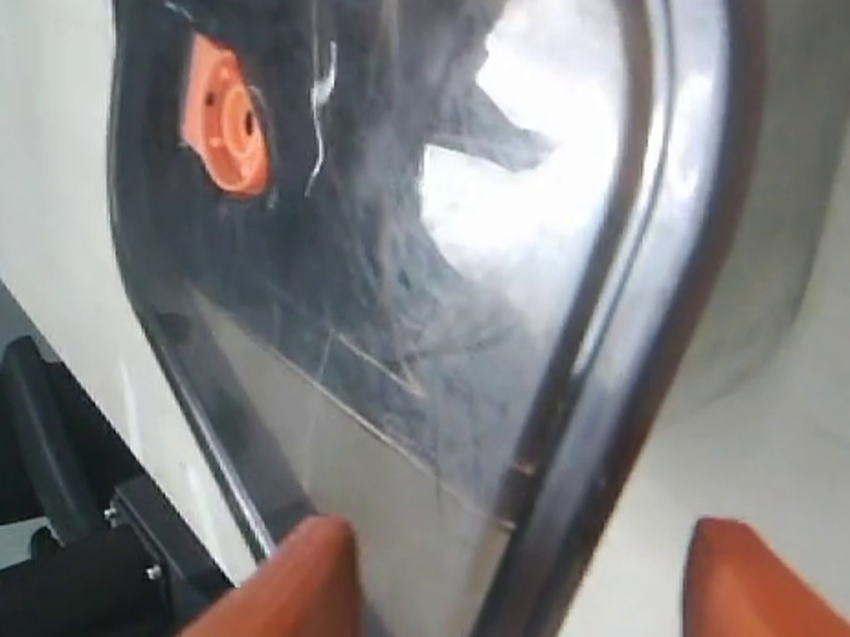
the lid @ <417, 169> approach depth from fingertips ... 4.7 cm
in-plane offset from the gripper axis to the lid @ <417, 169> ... left 1.8 cm and up 4.7 cm
